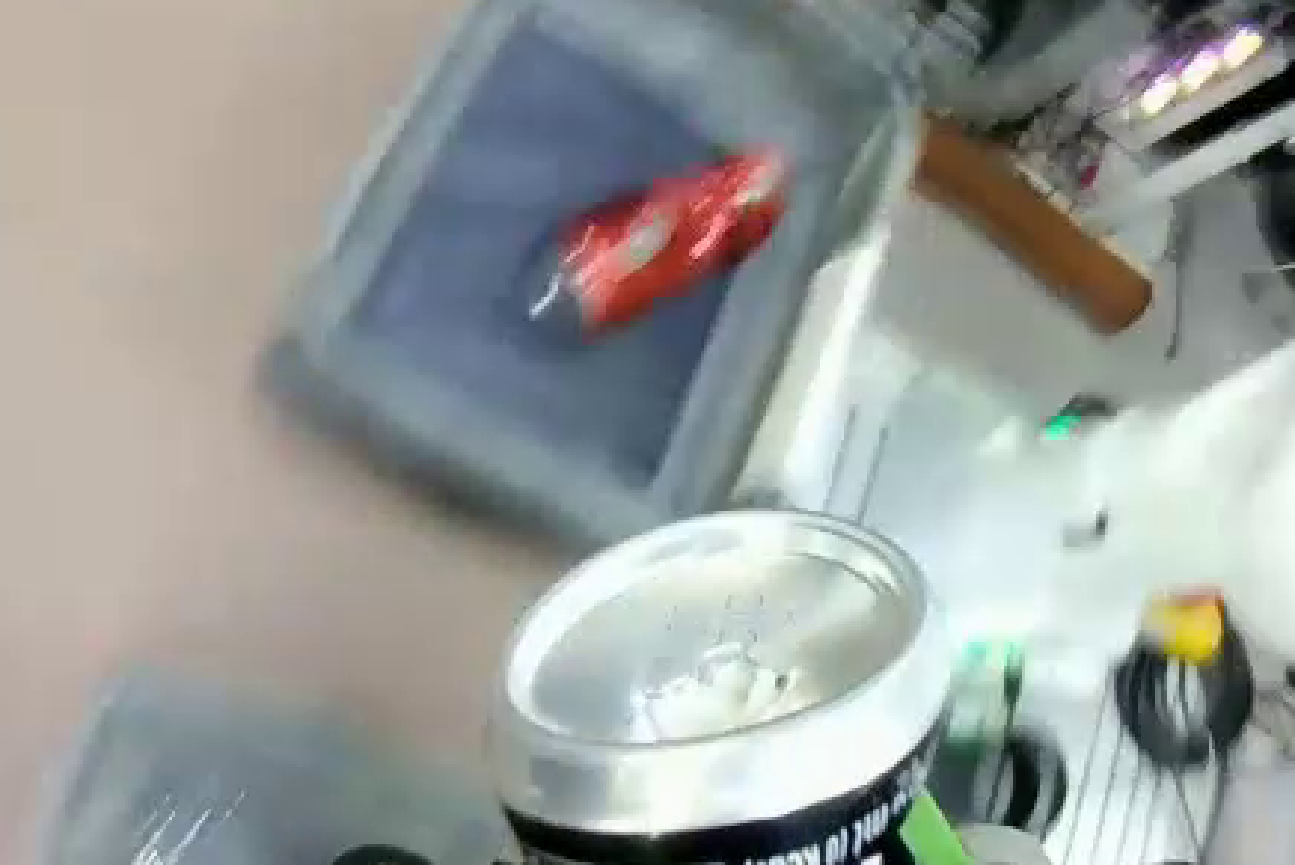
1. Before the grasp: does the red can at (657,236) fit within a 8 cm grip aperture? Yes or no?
yes
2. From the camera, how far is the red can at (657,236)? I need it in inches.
It's roughly 21.3 in from the lens.
